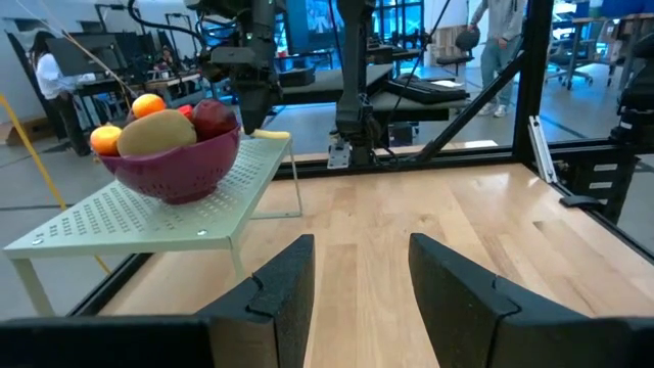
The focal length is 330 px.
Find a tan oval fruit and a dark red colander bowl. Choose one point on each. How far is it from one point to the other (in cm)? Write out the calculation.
Tan oval fruit: at (161, 132), depth ~ 30.4 cm
Dark red colander bowl: at (176, 175), depth ~ 31.7 cm
Offset across the image ~ 4.0 cm
Depth offset = 31.7 - 30.4 = 1.3 cm
Distance = sqrt(offset across the image**2 + depth offset**2) = sqrt(4.0**2 + 1.3**2) = 4.2 cm
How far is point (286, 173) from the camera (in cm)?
81.2
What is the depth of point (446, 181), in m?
0.697
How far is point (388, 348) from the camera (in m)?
0.347
